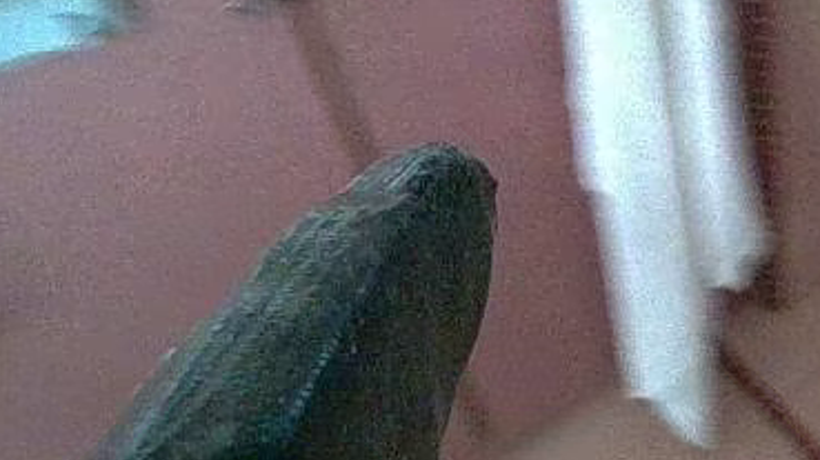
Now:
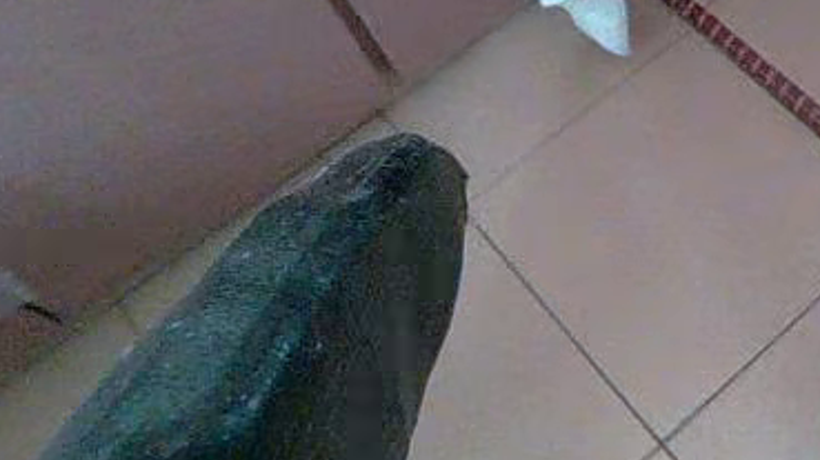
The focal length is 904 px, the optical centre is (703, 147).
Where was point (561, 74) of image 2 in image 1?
[642, 452]
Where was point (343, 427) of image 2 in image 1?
on the gripper
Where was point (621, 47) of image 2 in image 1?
[701, 440]
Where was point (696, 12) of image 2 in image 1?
[772, 402]
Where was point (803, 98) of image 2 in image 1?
out of view
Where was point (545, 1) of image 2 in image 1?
[638, 392]
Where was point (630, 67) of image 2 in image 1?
[706, 452]
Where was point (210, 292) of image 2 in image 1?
on the gripper
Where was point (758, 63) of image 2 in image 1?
out of view
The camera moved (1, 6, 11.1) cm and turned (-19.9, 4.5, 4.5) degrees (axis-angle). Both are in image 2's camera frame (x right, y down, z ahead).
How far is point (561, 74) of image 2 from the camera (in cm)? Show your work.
In image 1: (642, 452)
Lens distortion: small
With the camera's turn undone = (642, 452) rotated by (19.9, -4.5, -4.5) degrees = (586, 135)
Shift in y = 135 - 74 = 61 px
Pixels from centre = 135 - 147 = -12 px
Depth = (focal length * move down - pixels from centre * move ahead) / shift = (904 * 6 - (-12) * 11.1) / 61 = (5424 - (-133.2)) / 61 = 5557.2 / 61 = 91.1 cm
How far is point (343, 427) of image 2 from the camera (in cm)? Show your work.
In image 1: it moves with the camera, so can't triangulate
Depth ~ 6.7 cm
